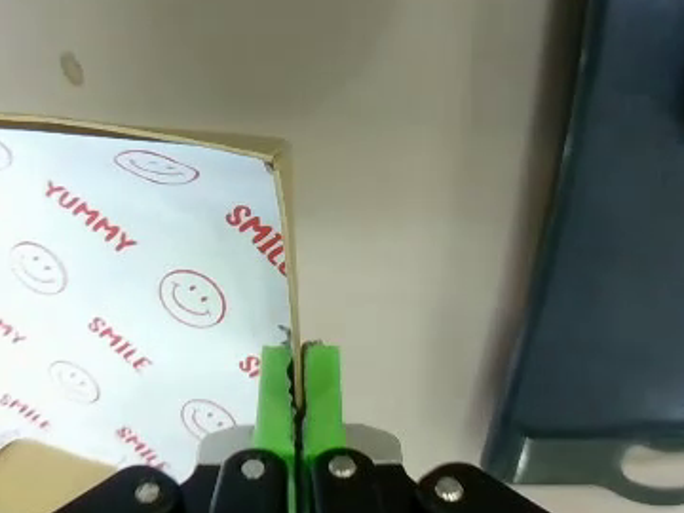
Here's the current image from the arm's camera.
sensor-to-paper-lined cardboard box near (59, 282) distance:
15 centimetres
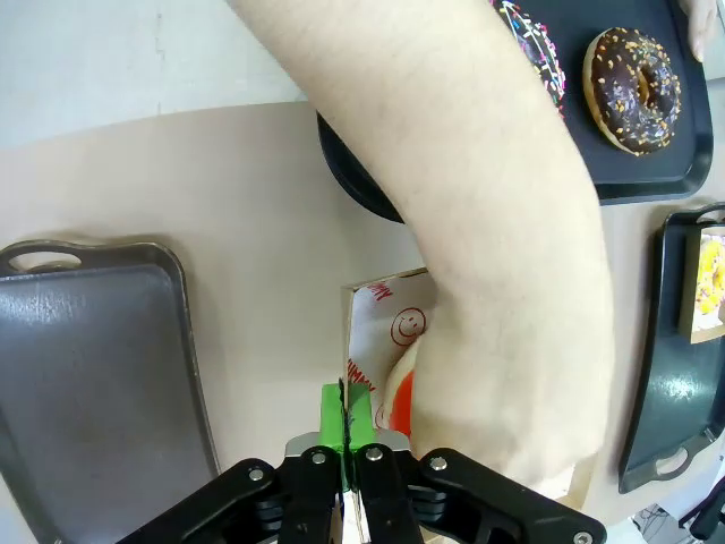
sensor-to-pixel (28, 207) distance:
28 centimetres
